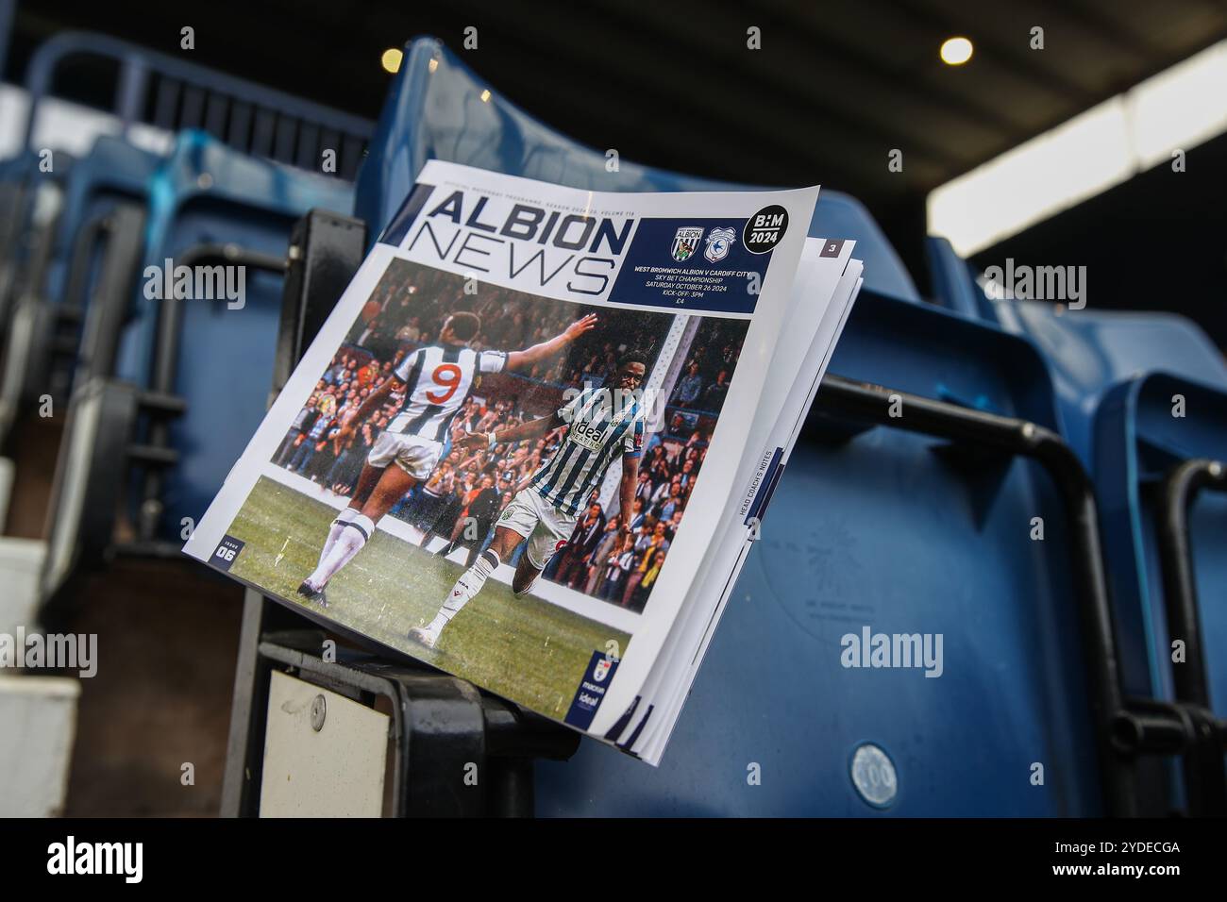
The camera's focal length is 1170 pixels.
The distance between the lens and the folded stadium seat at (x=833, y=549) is 0.61 m.
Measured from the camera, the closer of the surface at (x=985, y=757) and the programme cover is the programme cover.
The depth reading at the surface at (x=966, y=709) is 0.63 m.
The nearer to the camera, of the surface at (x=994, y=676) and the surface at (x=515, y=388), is the surface at (x=515, y=388).
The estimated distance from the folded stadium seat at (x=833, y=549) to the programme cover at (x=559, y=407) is 0.23 m.
